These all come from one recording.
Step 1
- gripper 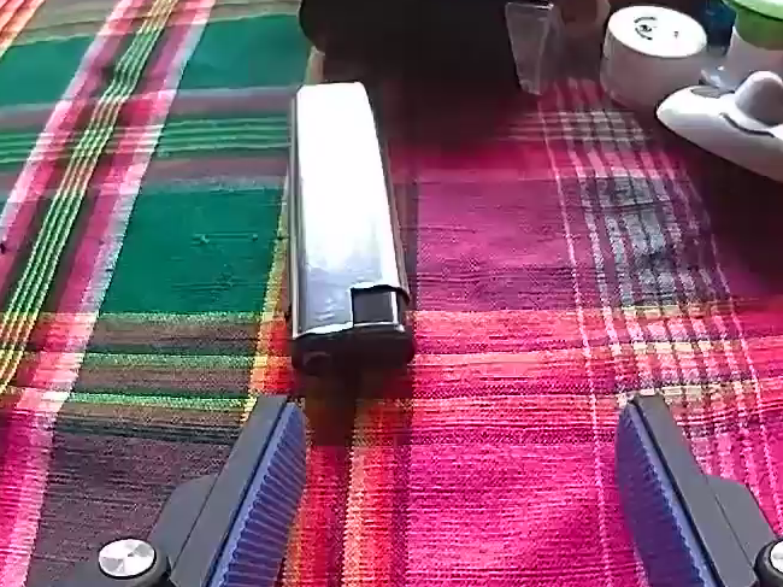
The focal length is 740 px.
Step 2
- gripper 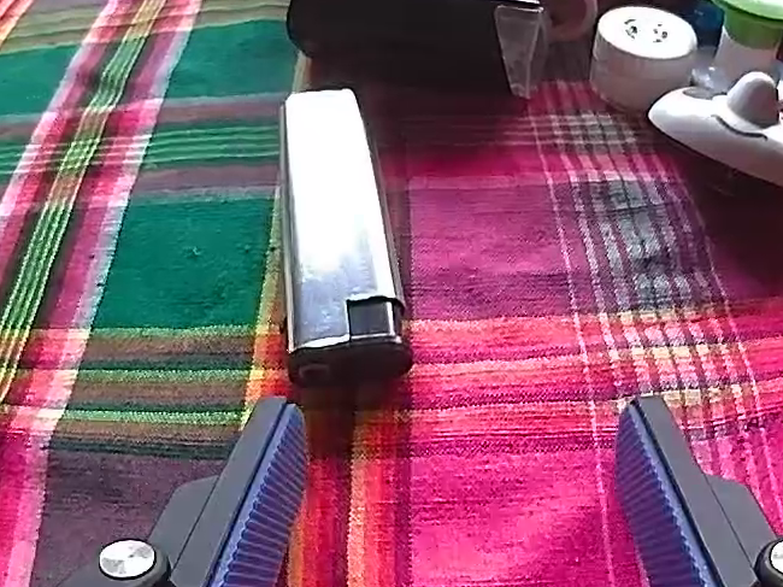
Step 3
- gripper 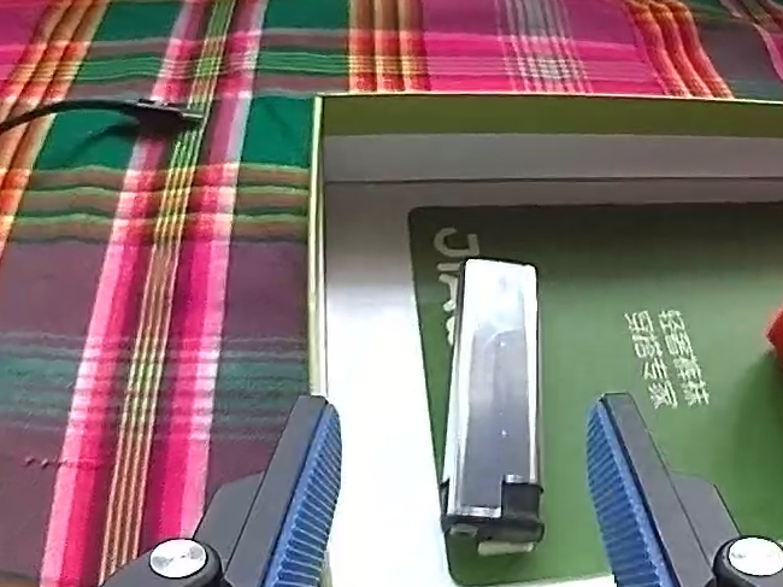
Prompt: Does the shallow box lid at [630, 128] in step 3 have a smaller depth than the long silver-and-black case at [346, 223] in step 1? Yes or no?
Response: no

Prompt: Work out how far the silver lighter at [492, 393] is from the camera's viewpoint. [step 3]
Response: 6.9 inches

